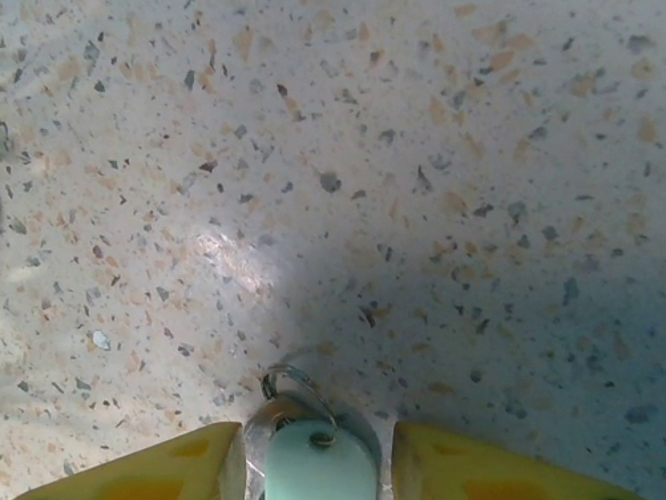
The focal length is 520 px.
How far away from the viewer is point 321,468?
0.10 meters

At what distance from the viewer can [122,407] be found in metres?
0.11

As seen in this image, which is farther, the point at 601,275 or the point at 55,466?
the point at 55,466

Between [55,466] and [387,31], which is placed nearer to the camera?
[387,31]

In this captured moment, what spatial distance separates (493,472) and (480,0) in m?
0.07

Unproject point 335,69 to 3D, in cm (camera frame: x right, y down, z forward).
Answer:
(0.0, -2.9, 8.4)

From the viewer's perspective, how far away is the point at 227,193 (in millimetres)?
94

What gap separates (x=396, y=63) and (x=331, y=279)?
3.8cm

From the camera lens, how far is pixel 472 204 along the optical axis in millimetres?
84

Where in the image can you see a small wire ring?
(297, 391)

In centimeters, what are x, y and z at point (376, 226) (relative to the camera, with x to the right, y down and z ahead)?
(0.7, -0.4, 8.9)

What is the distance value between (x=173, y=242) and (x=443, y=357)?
55 millimetres

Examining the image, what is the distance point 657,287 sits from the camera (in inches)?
3.14

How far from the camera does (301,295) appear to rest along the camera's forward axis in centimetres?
9.5

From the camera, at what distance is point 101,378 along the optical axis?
0.11m

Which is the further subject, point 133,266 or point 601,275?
point 133,266

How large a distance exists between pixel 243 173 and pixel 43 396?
0.250ft

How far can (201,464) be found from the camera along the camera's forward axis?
0.239ft
